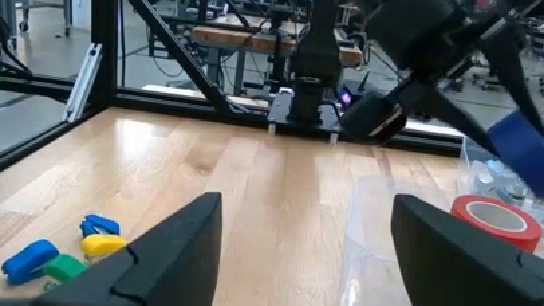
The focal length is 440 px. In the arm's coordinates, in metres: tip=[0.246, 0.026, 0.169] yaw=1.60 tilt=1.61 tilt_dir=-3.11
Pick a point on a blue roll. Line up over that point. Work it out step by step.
Blue roll: pixel (528, 156)
Going straight down, the gripper lands: below the image
Error right in the image ≈ 0.156 m
Error up in the image ≈ 0.162 m
Image right, in the arm's axes = (cos(yaw), sin(yaw)) = (cos(1.60), sin(1.60)) = (-0.029, 1.000)
Image up, in the arm's axes = (-sin(yaw), cos(yaw)) = (-1.000, -0.029)
Move = error right × image right + error up × image up = 0.156 × (-0.029, 1.000) + 0.162 × (-1.000, -0.029) = (-0.167, 0.151) m
Goal = tip + move = (0.246, 0.026) + (-0.167, 0.151) = (0.079, 0.177) m
Length of the move = √((-0.167)² + 0.151²) = 0.225 m
Lined up to begin with (within 0.02 m)? 0.225 ≥ 0.02, so no
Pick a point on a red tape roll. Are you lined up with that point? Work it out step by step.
Red tape roll: pixel (489, 214)
Going straight down, the gripper lands: below the image
Error right in the image ≈ 0.168 m
Error up in the image ≈ 0.203 m
Image right, in the arm's axes = (cos(yaw), sin(yaw)) = (cos(1.60), sin(1.60)) = (-0.029, 1.000)
Image up, in the arm's axes = (-sin(yaw), cos(yaw)) = (-1.000, -0.029)
Move = error right × image right + error up × image up = 0.168 × (-0.029, 1.000) + 0.203 × (-1.000, -0.029) = (-0.208, 0.162) m
Goal = tip + move = (0.246, 0.026) + (-0.208, 0.162) = (0.038, 0.188) m
Length of the move = √((-0.208)² + 0.162²) = 0.264 m
Lined up (within 0.02 m)? 0.264 ≥ 0.02, so no
